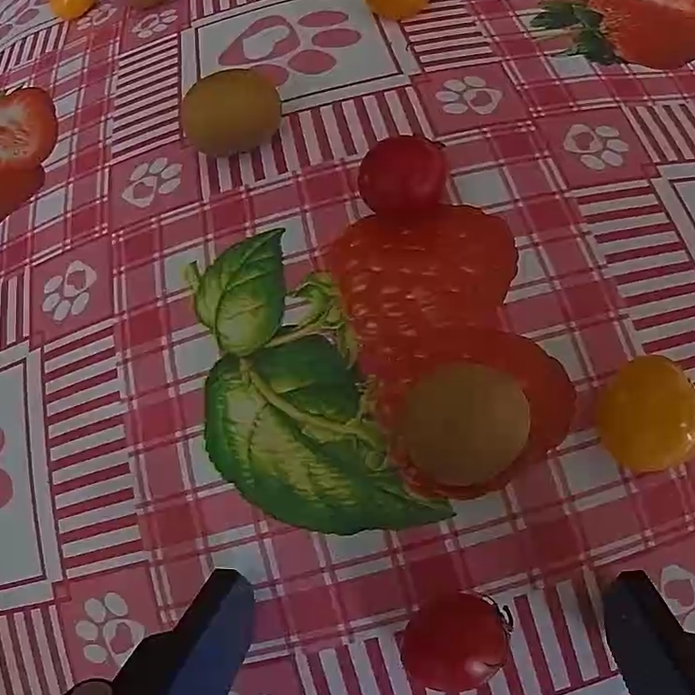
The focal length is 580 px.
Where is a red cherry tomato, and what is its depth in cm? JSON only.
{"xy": [456, 637], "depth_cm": 10.5}
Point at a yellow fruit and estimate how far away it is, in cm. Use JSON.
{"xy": [650, 415], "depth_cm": 11.1}
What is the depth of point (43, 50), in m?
0.174
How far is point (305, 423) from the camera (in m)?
0.131
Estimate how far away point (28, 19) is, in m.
0.181
